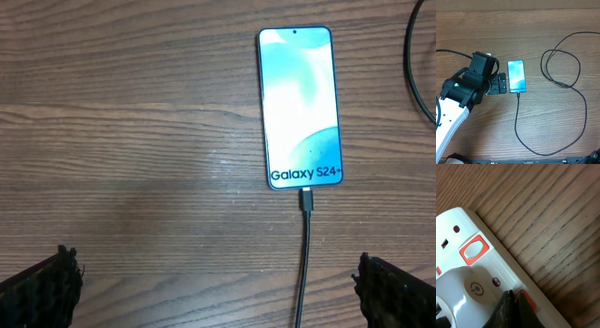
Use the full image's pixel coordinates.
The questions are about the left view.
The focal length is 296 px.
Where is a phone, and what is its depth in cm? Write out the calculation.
Pixel: (301, 108)
Edges: (293, 28), (306, 186)
Apparent span = sqrt((306 - 293)**2 + (186 - 28)**2) = 159 px
Actual span ~ 15.6 cm
Distance from the camera = focal length * actual span / apparent span = 296 * 15.6 / 159 = 29.0 cm
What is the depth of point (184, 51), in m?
0.289
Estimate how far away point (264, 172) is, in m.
0.292
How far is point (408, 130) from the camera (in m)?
0.307
